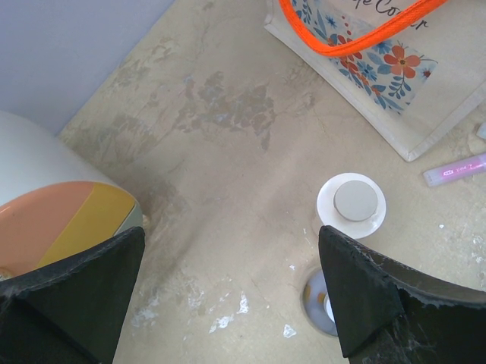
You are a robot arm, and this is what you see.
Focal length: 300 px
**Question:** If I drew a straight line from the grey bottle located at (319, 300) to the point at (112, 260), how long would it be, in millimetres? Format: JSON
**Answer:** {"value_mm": 223}

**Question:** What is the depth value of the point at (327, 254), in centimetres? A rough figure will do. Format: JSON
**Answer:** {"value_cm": 13}

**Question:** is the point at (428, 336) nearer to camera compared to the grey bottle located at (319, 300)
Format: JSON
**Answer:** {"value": true}

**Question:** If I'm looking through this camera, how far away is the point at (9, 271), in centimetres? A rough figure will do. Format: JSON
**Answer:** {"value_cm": 26}

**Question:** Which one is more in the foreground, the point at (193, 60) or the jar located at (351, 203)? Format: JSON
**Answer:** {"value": "jar located at (351, 203)"}

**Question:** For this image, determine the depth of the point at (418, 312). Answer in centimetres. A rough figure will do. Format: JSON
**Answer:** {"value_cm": 7}

